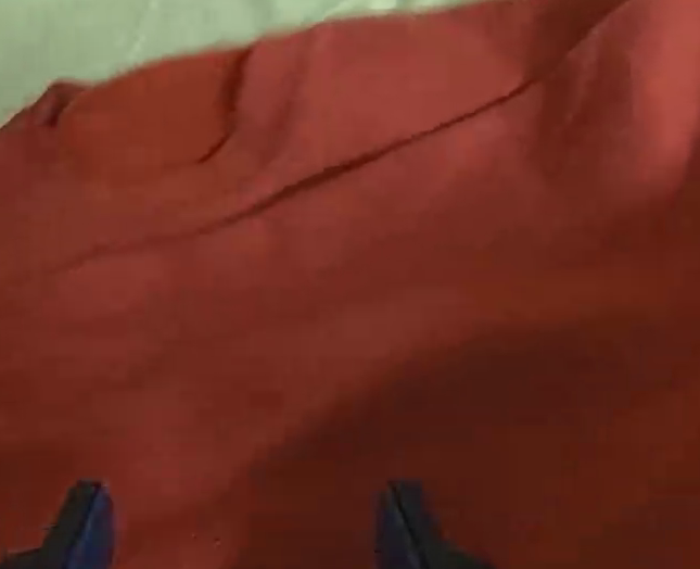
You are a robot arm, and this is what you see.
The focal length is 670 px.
Next, the distance between the surface at [81, 129] and the surface at [434, 366]. [centimeters] -> In the real scene, the surface at [81, 129] and the surface at [434, 366] are separated by 20.3cm, point to point.
Next, the distance between the surface at [571, 559] and the surface at [401, 415]. [centimeters] -> In the real scene, the surface at [571, 559] and the surface at [401, 415] are separated by 6.0cm, point to point.
Next, the distance between the surface at [350, 66] and the surface at [685, 388]. [centimeters] -> In the real scene, the surface at [350, 66] and the surface at [685, 388] are separated by 15.3cm, point to point.
Let me know the depth of the surface at [401, 415]. [centimeters] -> The depth of the surface at [401, 415] is 16.3cm.
how far away is the surface at [685, 388] from the camera in this shot
[centimeters] -> Measured from the camera, the surface at [685, 388] is 13.0cm away.
What is the depth value of the surface at [434, 366] (centimeters)? -> The distance from the camera to the surface at [434, 366] is 16.7cm.
